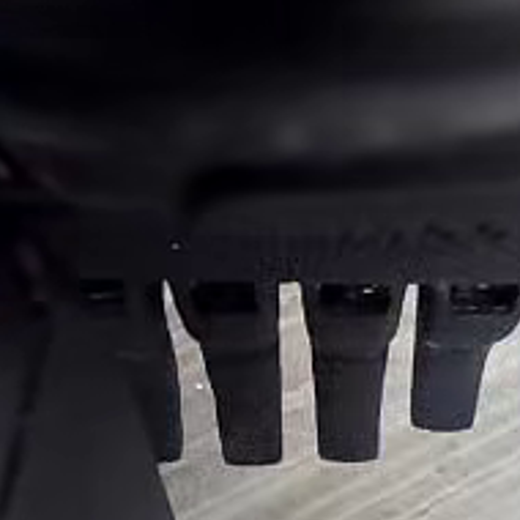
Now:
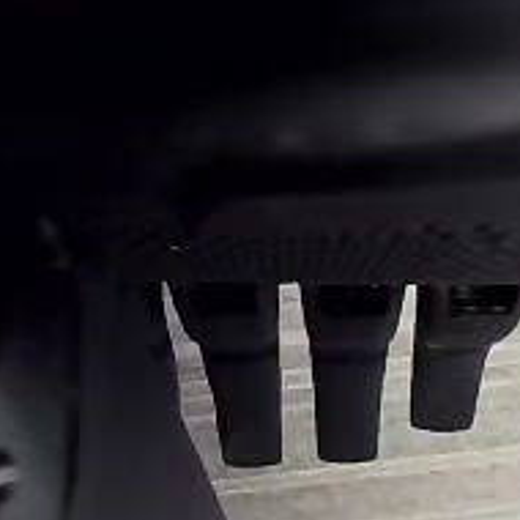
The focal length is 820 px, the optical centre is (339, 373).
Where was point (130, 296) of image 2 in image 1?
on the gripper
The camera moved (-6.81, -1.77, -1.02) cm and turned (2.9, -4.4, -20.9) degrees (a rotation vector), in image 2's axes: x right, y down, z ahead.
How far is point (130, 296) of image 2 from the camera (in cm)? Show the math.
Match in image 1: it moves with the camera, so can't triangulate
Depth by eye ~ 7.3 cm
